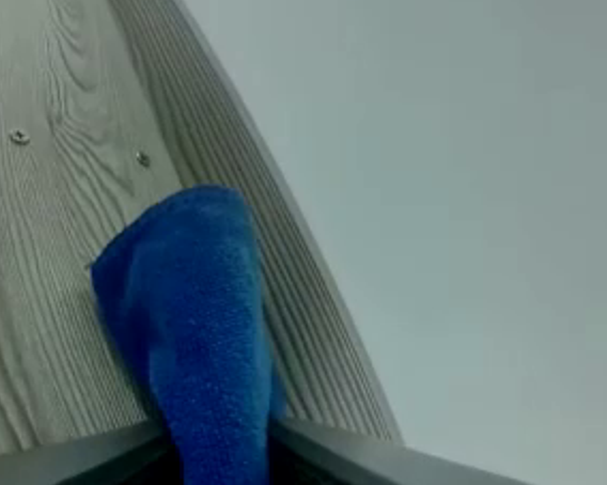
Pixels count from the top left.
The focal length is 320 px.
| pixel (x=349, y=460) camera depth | 68 millimeters |
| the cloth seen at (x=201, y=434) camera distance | 73 millimeters |
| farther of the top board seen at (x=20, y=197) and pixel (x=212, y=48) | pixel (x=212, y=48) |
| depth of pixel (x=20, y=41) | 112 millimeters |
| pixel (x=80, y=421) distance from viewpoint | 73 millimeters |
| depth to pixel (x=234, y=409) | 78 millimeters |
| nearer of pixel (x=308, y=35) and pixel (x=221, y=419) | pixel (x=221, y=419) |
